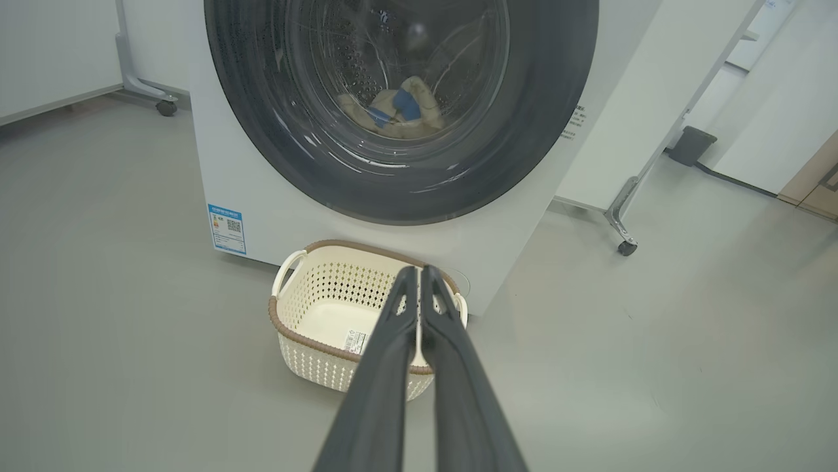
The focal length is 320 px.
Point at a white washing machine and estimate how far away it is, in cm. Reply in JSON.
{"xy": [385, 109], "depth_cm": 57.1}
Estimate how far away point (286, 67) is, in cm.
43.2
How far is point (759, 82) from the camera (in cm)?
238.3
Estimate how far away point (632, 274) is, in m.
1.038
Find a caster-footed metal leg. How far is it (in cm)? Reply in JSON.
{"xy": [626, 248], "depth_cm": 111.9}
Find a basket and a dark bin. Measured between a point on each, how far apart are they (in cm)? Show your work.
Basket: pixel (324, 307), depth ≈ 61.6 cm
Dark bin: pixel (694, 143), depth ≈ 278.7 cm
Difference across the image ≈ 283.1 cm
Depth difference = 278.7 − 61.6 = 217.1 cm
Straight-line distance = √(difference across the image² + depth difference²) = √(283.1² + 217.1²) = 356.8 cm
